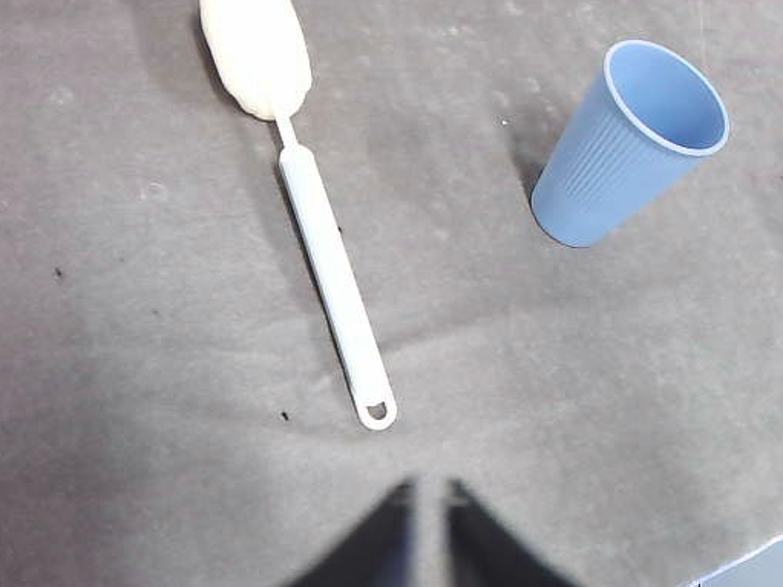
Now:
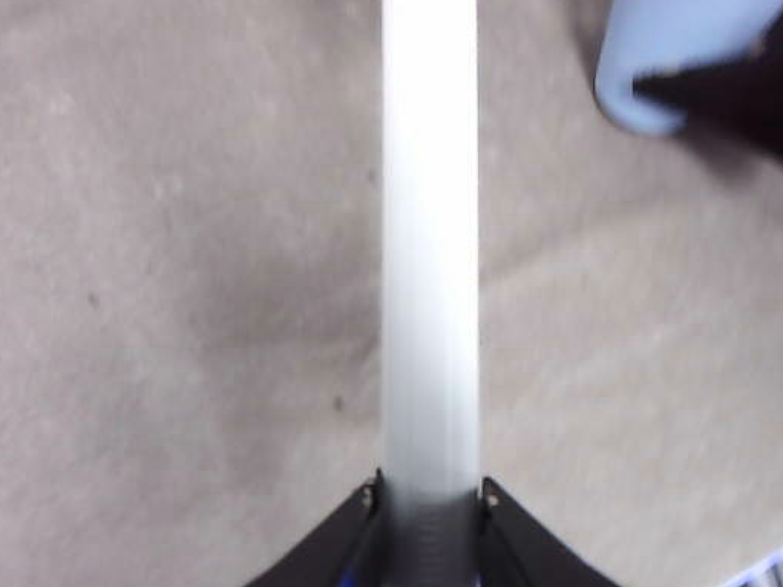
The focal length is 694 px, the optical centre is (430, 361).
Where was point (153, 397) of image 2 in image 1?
[105, 375]
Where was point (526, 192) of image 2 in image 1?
[467, 272]
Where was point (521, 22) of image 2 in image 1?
[475, 144]
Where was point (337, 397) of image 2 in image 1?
[284, 411]
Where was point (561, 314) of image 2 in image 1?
[487, 376]
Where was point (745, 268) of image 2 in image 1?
[630, 370]
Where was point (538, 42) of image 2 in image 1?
[487, 162]
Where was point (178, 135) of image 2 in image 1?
[170, 152]
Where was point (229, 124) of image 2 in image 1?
[219, 156]
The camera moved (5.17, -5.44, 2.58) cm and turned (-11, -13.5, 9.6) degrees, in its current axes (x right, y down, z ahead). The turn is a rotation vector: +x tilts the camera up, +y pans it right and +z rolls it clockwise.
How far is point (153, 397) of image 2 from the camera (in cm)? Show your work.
Match in image 1: (105, 375)
Lens distortion: small
With the camera's turn undone = (105, 375) rotated by (11, 13.5, -9.6) degrees = (281, 282)
Disparity in x = 281 − 153 = 128 px
Pixels from centre = 281 − 430 = -149 px
Depth = (focal length × move right − pixels from centre × move ahead) ÷ disparity = (694 × 5.17 − (-149) × 2.58) ÷ 128 = (3587.98 − (-384.42)) ÷ 128 = 3972.4 ÷ 128 = 31.0 cm
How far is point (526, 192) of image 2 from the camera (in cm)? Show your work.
Match in image 1: (467, 272)
Lens distortion: small
With the camera's turn undone = (467, 272) rotated by (11, 13.5, -9.6) degrees = (613, 105)
Disparity in x = 613 − 526 = 87 px
Pixels from centre = 613 − 430 = 183 px
Depth = (focal length × move right − pixels from centre × move ahead) ÷ disparity = (694 × 5.17 − 183 × 2.58) ÷ 87 = (3587.98 − 472.14) ÷ 87 = 3115.84 ÷ 87 = 35.8 cm
